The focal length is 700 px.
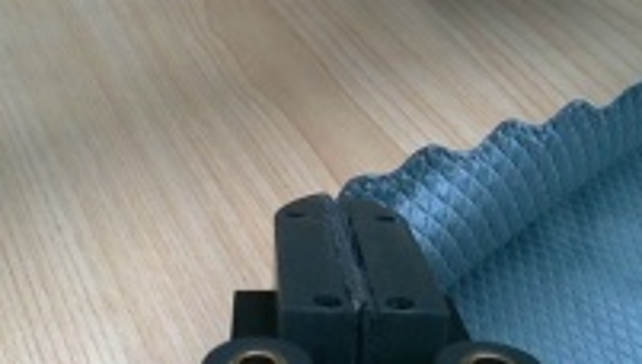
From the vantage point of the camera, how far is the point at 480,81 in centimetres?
21.0

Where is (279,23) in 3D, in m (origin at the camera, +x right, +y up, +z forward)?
(-0.014, 0.050, 0.226)

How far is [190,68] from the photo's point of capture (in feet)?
0.70

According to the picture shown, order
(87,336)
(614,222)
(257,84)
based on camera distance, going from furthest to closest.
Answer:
(257,84)
(614,222)
(87,336)

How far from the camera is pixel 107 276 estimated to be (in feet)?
0.54

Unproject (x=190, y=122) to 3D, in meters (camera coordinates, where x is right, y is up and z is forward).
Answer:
(-0.037, 0.017, 0.197)

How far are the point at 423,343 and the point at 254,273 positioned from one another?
9.2 cm

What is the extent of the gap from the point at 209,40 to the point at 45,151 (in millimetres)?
63

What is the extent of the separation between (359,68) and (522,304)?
0.289 feet

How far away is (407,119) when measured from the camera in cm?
19.9

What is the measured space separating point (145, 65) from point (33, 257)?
7.4 cm

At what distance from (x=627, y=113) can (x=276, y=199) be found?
0.290 ft

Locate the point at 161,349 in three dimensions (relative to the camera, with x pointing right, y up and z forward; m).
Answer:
(-0.036, -0.037, 0.150)

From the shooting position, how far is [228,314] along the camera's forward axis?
0.514 feet

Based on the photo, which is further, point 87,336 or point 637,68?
point 637,68

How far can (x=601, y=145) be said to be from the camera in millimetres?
170

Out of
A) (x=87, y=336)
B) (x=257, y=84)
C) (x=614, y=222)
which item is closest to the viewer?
(x=87, y=336)

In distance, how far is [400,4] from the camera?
23.3 centimetres

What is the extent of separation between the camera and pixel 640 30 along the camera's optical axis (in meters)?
0.23

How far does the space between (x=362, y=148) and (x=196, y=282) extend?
0.196 ft

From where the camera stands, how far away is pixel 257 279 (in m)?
0.16

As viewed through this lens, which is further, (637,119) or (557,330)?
(637,119)

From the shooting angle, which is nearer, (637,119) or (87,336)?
(87,336)
